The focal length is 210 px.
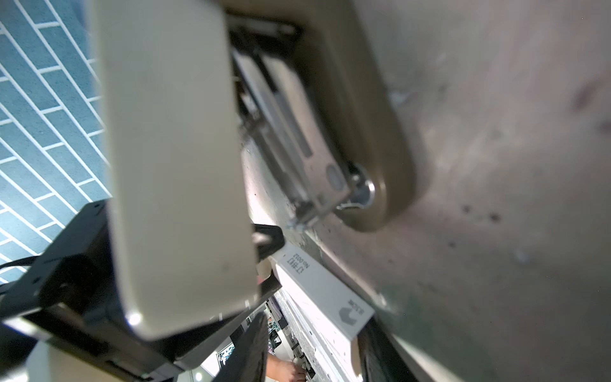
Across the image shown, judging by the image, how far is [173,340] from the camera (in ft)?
0.380

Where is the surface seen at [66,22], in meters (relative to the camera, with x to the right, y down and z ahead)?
(-0.480, -0.327, 0.426)

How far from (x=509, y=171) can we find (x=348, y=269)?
69 mm

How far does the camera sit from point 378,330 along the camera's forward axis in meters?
0.082

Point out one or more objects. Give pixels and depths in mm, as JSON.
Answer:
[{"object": "beige stapler", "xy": [363, 132], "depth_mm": 37}]

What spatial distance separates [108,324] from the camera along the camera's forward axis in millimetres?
80

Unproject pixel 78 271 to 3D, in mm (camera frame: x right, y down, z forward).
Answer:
(-101, 29, 93)

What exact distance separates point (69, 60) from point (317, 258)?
67.1cm

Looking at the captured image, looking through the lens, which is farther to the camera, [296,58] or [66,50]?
[66,50]

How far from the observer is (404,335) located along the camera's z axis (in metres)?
0.074

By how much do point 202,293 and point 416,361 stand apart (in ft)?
0.265

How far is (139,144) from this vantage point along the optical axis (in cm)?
2.6

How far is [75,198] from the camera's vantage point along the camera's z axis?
21.29 inches

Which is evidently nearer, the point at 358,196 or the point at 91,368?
the point at 358,196

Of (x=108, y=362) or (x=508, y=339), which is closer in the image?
(x=508, y=339)

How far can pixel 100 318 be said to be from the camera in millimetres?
80

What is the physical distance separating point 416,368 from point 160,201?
95 mm

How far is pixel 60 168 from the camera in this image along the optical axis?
0.503 meters
